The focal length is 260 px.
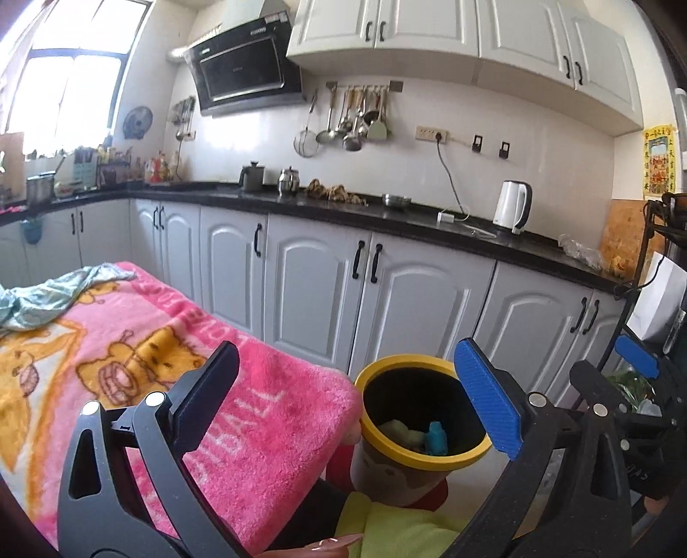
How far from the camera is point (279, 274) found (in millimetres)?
970

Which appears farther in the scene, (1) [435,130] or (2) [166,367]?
(1) [435,130]

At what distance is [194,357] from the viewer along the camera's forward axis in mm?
343

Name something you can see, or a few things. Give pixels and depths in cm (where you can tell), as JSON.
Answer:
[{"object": "white kettle", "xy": [513, 213], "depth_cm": 91.8}, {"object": "blue scrap", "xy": [436, 442], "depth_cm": 45.5}, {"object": "pink bear blanket", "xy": [142, 352], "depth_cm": 30.2}, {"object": "pale cloth", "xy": [39, 301]}, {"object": "yellow-rimmed trash bin", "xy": [472, 455], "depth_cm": 27.4}]

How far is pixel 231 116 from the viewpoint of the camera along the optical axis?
1499 mm

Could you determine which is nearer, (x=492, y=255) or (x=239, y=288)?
(x=492, y=255)

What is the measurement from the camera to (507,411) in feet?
0.209

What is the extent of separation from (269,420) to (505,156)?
1.358m

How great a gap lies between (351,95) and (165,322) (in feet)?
4.514

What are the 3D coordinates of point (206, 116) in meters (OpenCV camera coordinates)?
(-1.053, -1.201, 1.574)

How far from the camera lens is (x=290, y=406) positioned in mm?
292

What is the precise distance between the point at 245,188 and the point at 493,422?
61.01 inches

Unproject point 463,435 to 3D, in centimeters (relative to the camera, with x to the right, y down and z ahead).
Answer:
(24.3, 33.1, 42.5)

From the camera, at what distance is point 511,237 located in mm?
904

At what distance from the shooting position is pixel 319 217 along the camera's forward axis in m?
0.838

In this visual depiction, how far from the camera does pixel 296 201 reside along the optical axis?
93.8 centimetres

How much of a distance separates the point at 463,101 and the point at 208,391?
1463mm

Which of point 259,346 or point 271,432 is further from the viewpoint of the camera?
point 259,346
